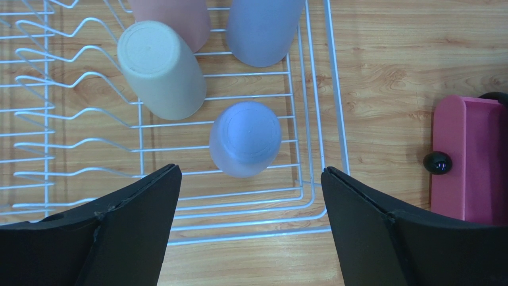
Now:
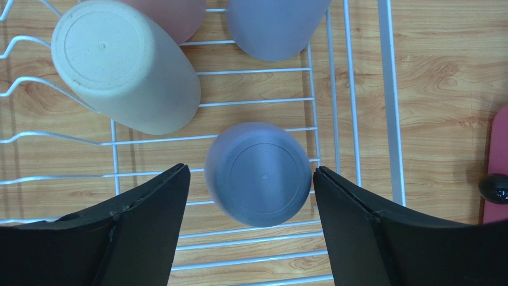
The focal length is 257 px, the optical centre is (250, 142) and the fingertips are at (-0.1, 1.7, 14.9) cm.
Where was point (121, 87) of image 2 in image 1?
[159, 72]
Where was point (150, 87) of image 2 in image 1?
[175, 76]
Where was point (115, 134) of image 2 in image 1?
[141, 118]
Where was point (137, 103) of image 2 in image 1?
[166, 86]
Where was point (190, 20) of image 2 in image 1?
[200, 36]
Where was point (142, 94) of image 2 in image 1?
[170, 80]
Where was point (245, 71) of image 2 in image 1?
[240, 74]
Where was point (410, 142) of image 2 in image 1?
[371, 130]
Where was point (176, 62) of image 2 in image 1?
[191, 63]
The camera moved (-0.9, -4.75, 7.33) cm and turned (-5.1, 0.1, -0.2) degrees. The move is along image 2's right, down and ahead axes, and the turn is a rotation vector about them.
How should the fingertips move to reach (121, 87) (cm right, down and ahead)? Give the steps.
Same point in image 1: (159, 72)
Lens distortion: small
Corrected for the turn = (159, 72) rotated by (5.1, -0.1, 0.2) degrees = (156, 46)
Disparity in y = 46 - 87 = -41 px
Pixels from centre = 46 - 142 = -96 px
Depth = (focal length · move down - pixels from centre · move ahead) / disparity = (257 · (-4.75) - (-96) · 7.33) / (-41) = (-1220.75 - (-703.68)) / (-41) = -517.07 / (-41) = 12.6 cm
Right of the camera = (x - centre x) · depth / focal length = (121 - 250) · 12.6 / 257 = -6.3 cm
Down from the camera = (y - centre y) · depth / focal length = (87 - 142) · 12.6 / 257 = -2.7 cm
From the fingertips = (right, down, depth) - fingertips = (-6.3, -2.7, 12.6) - (-0.1, 1.7, 14.9) = (-6.2, -4.4, -2.3) cm
Between the fingers? no
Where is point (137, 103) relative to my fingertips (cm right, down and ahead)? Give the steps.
Same point in image 1: (166, 86)
Lens distortion: small
Corrected for the turn = (166, 86) rotated by (5.1, -0.1, 0.2) degrees = (164, 61)
Disparity in y = 61 - 103 = -42 px
Pixels from centre = 61 - 142 = -81 px
Depth = (focal length · move down - pixels from centre · move ahead) / disparity = (257 · (-4.75) - (-81) · 7.33) / (-42) = (-1220.75 - (-593.73)) / (-42) = -627.02 / (-42) = 14.9 cm
Right of the camera = (x - centre x) · depth / focal length = (137 - 250) · 14.9 / 257 = -6.6 cm
Down from the camera = (y - centre y) · depth / focal length = (103 - 142) · 14.9 / 257 = -2.3 cm
From the fingertips = (right, down, depth) - fingertips = (-6.6, -2.3, 14.9) - (-0.1, 1.7, 14.9) = (-6.5, -4.0, 0.0) cm
Between the fingers? no
